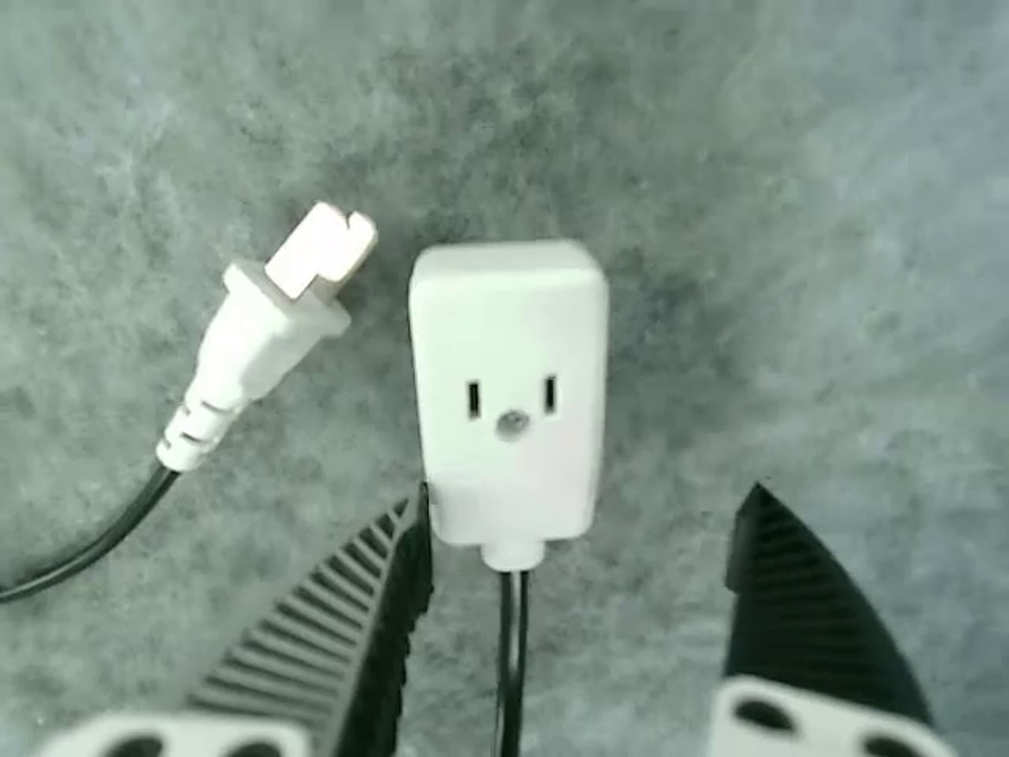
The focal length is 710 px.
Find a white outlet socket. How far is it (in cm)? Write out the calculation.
Position in the image: (508, 387)
Edge pixels: (508, 243), (508, 573)
Span in pixels = 573 - 243 = 330 px
Physical span ≈ 5.3 cm
Distance from the camera = focal length * physical span / span in pixels = 710 * 5.3 / 330 = 11.4 cm
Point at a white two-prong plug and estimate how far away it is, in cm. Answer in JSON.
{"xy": [268, 339], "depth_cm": 11.5}
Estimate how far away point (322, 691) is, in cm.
7.8
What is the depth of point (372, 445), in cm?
13.6
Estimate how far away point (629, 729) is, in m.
0.156
